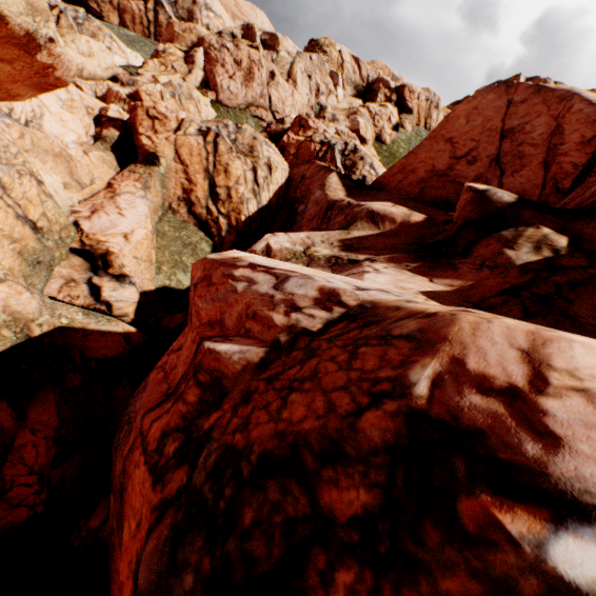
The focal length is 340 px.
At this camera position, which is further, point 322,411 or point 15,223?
point 15,223

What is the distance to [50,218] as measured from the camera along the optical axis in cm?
1493

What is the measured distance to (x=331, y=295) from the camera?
765 centimetres

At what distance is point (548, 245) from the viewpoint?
11.1 meters

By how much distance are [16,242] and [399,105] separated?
189 feet

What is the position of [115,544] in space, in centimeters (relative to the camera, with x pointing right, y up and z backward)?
(-474, -640, -896)

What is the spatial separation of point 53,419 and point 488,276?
1477cm

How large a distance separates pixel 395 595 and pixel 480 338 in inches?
117

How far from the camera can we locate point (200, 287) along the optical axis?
9728 mm

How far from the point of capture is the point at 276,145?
113ft

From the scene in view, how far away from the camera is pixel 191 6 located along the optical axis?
75.6m

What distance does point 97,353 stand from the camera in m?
13.7

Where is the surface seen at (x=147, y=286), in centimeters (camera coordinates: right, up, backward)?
(-790, 59, -1784)

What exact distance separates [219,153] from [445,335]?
23.4m

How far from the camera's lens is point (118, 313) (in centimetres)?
1580

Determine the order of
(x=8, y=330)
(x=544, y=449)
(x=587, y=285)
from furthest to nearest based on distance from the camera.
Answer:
(x=8, y=330)
(x=587, y=285)
(x=544, y=449)

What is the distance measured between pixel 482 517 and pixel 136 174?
24.6m

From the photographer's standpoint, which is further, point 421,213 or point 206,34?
point 206,34

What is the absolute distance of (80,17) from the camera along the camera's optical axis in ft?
137

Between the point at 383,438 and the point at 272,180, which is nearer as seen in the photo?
the point at 383,438

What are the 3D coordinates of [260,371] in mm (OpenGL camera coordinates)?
(-713, -1404, -6526)

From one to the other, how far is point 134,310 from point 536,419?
1651 cm

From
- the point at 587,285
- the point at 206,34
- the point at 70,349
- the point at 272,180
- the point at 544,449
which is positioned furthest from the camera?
the point at 206,34
